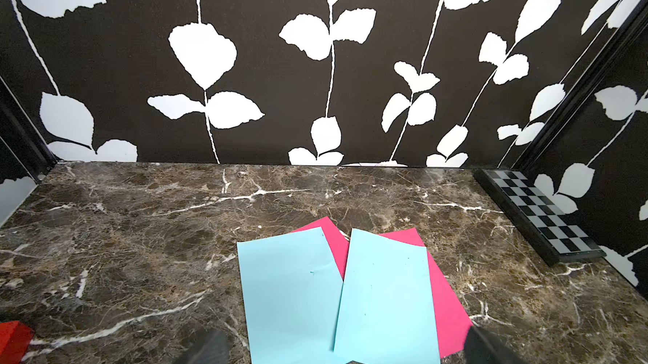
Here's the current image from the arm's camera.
### In 3D, how far are the fingertips from the light blue paper @ (289, 273) in cm? A rough figure will do. Digits only.
31

